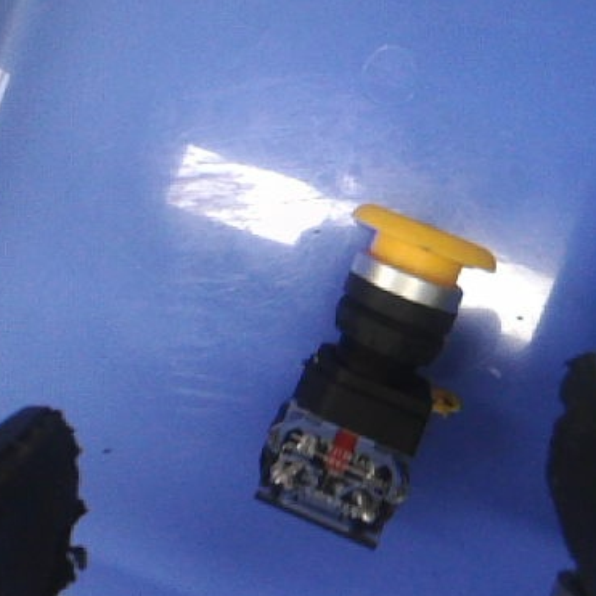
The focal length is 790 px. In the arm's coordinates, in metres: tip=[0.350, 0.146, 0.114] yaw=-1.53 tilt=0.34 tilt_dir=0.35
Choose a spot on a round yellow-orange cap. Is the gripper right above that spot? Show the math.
Round yellow-orange cap: pixel (408, 243)
Where the gripper would land: (333, 404)
Offset right in the picture: about 0.016 m
Offset up in the picture: about 0.039 m
Picture right, in the arm's axes = (cos(yaw), sin(yaw)) = (cos(-1.53), sin(-1.53)) = (0.041, -0.999)
Picture up, in the arm's axes = (-sin(yaw), cos(yaw)) = (0.999, 0.041)
Move = offset right * picture right + offset up * picture up = 0.016 * (0.041, -0.999) + 0.039 * (0.999, 0.041) = (0.040, -0.014) m
Goal = tip + move = (0.350, 0.146) + (0.040, -0.014) = (0.390, 0.132) m
Length of the move = sqrt(0.040^2 + (-0.014)^2) = 0.042 m
Lined up (within 0.02 m)? 0.042 >= 0.02, so no
